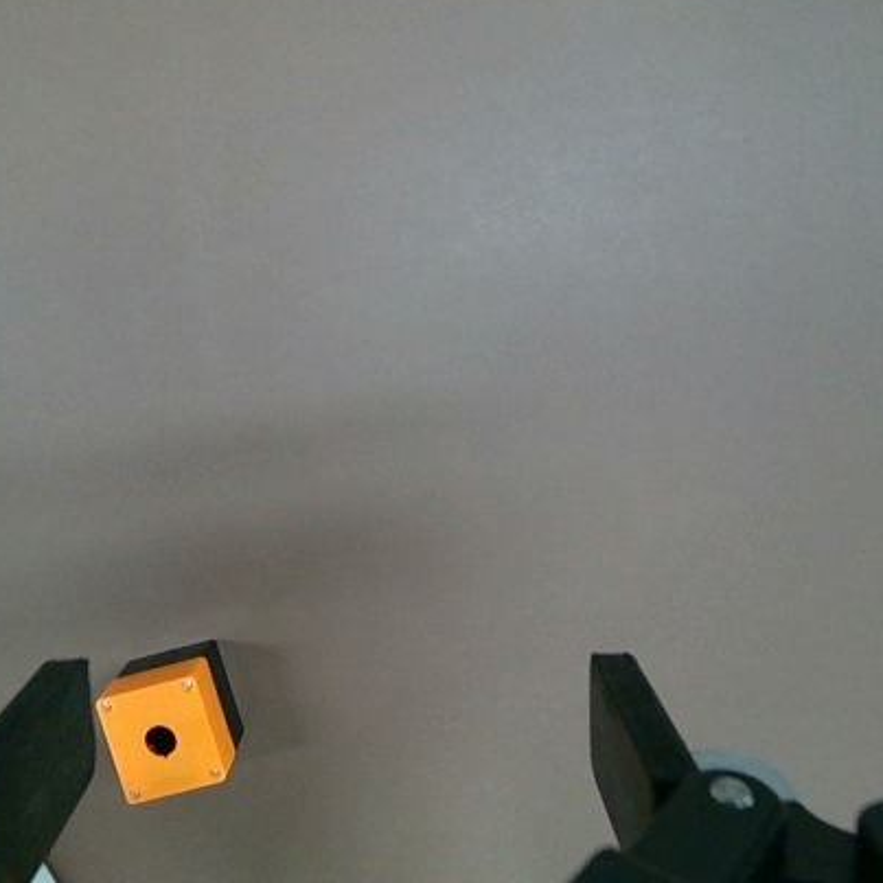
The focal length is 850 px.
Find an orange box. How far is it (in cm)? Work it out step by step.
Position in the image: (169, 719)
Edge pixels: (108, 742), (235, 703)
Span in pixels = √((235 - 108)² + (742 - 703)²) = 133 px
Actual span ≈ 8.9 cm
Depth = focal length · actual span / span in pixels = 850 · 8.9 / 133 = 56.9 cm
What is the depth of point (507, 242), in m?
0.601
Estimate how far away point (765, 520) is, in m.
0.610
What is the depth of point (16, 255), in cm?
61.3
